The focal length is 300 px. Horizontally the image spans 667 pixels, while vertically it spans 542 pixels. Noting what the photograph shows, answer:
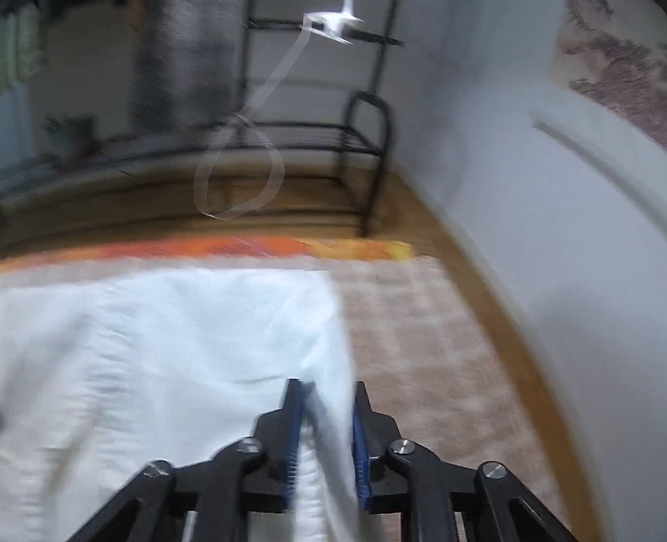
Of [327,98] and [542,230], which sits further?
[327,98]

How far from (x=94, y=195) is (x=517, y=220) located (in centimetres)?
136.3

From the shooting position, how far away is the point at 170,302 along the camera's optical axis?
17.1 cm

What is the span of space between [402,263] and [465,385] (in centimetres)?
14.2

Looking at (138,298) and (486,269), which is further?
(486,269)

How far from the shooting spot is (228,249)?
272 millimetres

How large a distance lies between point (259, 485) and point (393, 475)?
3.6 centimetres

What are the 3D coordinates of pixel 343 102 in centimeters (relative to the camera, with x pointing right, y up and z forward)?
(4.2, 63.9, 102.5)

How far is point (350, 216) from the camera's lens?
3.094 feet

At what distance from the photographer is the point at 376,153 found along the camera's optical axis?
0.74m

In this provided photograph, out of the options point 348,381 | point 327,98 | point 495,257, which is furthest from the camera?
point 327,98

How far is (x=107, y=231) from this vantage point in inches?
27.79

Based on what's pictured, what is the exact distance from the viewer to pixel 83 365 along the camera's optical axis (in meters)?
0.12

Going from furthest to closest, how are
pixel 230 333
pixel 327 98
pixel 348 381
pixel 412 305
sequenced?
pixel 327 98
pixel 412 305
pixel 230 333
pixel 348 381

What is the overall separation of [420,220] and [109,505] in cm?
110.7

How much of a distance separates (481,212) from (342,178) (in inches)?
19.16

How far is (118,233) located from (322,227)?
0.60 meters

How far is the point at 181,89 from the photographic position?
0.44 meters

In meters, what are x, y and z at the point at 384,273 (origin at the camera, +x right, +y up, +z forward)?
(0.048, -0.002, 0.286)

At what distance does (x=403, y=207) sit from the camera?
110.3cm

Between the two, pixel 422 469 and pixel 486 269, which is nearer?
pixel 422 469

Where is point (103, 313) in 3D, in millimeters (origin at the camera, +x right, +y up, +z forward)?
(-144, -22, 151)

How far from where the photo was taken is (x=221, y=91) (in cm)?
53.9
